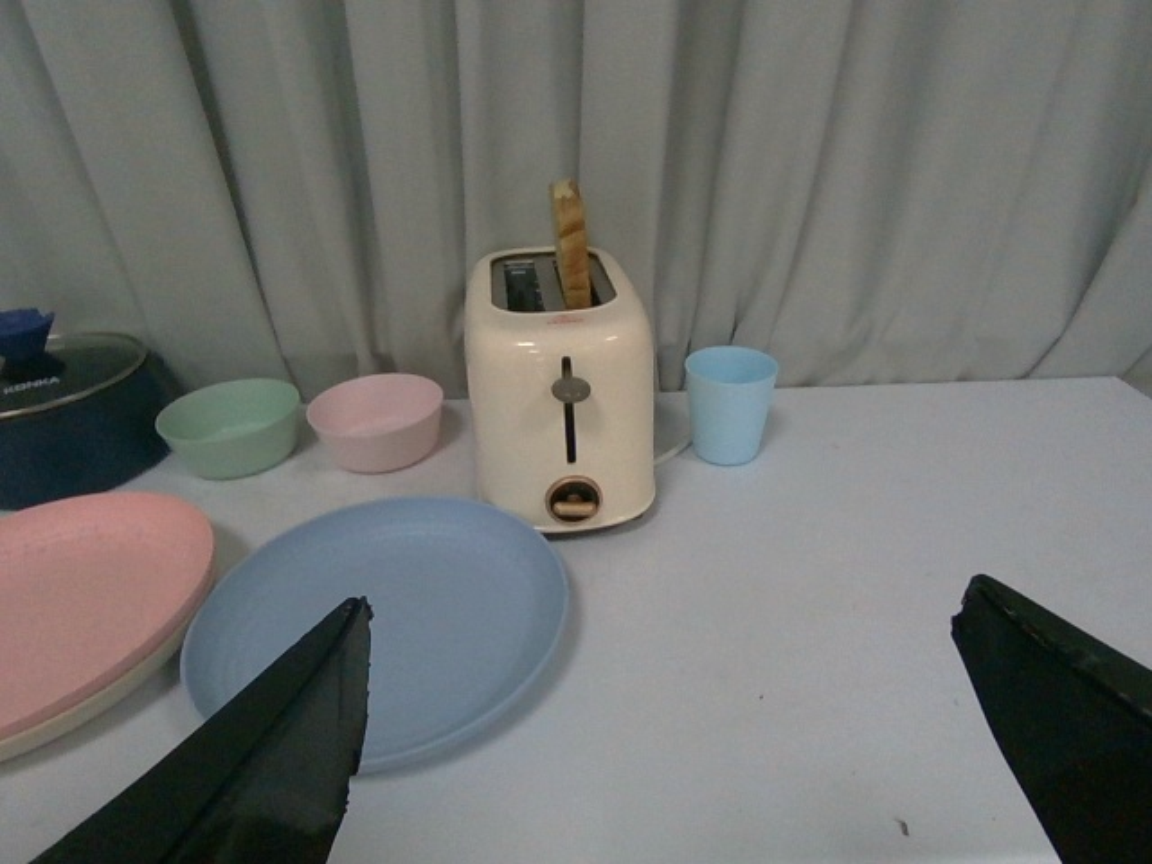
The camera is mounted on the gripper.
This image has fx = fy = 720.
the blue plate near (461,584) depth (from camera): 0.491 m.
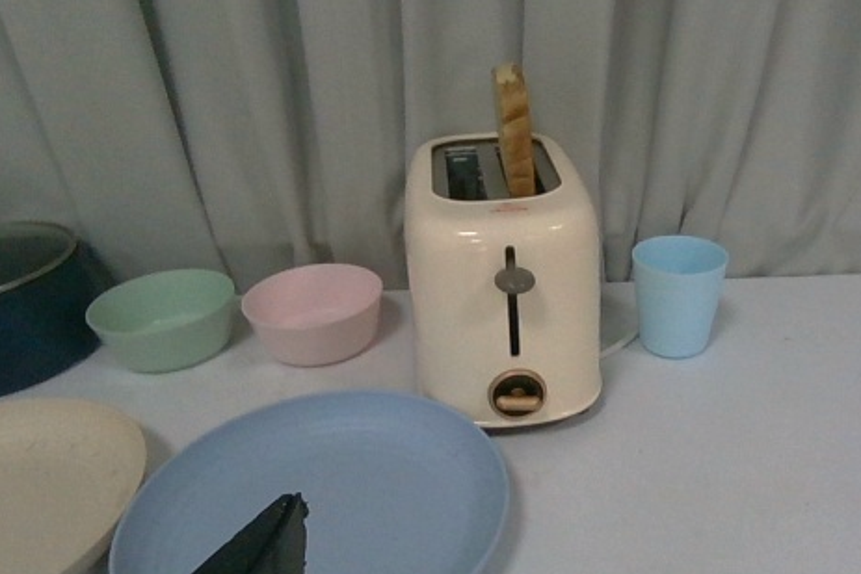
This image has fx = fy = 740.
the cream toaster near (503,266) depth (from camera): 0.464 m.
